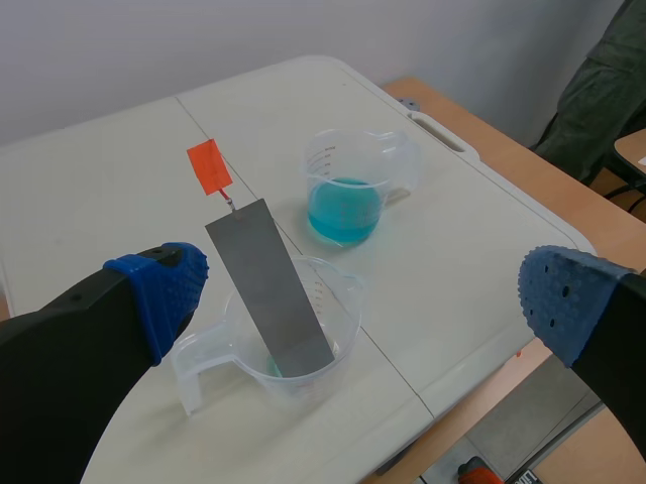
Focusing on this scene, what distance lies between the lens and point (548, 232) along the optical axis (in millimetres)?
433

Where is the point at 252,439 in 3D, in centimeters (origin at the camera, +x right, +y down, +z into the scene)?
(-5.5, 14.2, 29.6)

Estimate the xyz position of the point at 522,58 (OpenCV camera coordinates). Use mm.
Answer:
(658, -645, 1322)

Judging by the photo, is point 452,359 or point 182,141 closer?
point 452,359

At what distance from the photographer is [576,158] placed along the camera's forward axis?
3.807 ft

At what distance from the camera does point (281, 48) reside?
78.7cm

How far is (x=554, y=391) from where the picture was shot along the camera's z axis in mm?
1049

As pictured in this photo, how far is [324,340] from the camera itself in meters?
0.311

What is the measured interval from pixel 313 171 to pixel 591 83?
3.398 feet

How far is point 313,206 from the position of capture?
1.311 feet

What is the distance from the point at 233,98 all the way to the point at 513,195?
40.6cm

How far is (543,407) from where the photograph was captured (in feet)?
3.352

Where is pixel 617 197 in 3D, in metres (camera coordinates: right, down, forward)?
(1.061, -0.194, 1.434)

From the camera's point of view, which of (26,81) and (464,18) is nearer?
(26,81)

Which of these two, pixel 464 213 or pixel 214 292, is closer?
pixel 214 292

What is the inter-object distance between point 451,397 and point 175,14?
692mm

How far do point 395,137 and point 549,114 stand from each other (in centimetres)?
172.5

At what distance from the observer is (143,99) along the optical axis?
69.6 cm

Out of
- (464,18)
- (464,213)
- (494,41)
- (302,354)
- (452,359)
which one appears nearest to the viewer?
(302,354)

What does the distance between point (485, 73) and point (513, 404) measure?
0.992 meters

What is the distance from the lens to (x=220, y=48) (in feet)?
2.360

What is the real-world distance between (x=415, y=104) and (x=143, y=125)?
0.688 meters

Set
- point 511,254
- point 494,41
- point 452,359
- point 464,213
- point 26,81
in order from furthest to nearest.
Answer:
point 494,41 > point 26,81 > point 464,213 > point 511,254 > point 452,359
